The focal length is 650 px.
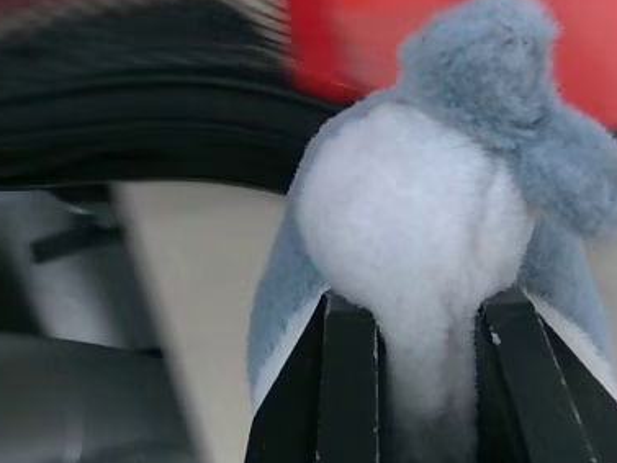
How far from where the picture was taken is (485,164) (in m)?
0.08

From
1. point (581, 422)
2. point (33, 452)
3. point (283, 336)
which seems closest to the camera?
point (581, 422)

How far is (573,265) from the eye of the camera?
84 millimetres

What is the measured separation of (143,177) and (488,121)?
126 millimetres

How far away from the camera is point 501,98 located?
0.241 ft

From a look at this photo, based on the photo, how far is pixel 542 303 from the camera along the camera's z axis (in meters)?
0.08

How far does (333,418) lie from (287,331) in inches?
1.04

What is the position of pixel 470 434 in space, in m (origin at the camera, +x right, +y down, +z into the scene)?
(0.019, 0.024, 0.075)

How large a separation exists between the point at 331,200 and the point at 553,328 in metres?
0.03

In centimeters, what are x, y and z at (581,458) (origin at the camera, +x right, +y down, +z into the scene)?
(2.6, 2.2, 6.0)

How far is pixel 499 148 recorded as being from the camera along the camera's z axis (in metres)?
0.08

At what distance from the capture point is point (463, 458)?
75 millimetres

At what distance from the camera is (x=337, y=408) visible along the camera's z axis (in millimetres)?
65

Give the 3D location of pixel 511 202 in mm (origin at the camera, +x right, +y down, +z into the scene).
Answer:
(25, -4, 77)

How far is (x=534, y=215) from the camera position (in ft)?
0.26

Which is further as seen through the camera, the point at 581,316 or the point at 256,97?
the point at 256,97

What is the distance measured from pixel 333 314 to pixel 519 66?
0.116 ft

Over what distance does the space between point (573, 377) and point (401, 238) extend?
24 millimetres

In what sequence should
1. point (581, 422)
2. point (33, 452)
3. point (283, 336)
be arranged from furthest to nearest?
point (33, 452) → point (283, 336) → point (581, 422)

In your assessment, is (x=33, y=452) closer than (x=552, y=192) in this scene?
No

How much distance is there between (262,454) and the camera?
0.07 m
